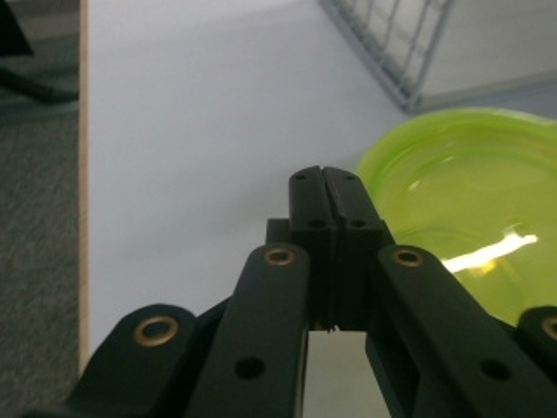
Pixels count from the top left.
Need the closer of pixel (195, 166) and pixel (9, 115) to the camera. Pixel (195, 166) is nearer.
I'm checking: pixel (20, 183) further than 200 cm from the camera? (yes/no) No
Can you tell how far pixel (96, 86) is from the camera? Roughly 23.7 cm from the viewpoint.
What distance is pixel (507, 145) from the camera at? It's about 18.4 cm away.
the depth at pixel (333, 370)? About 14.4 cm from the camera.
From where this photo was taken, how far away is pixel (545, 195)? Somewhere near 17.6 cm.
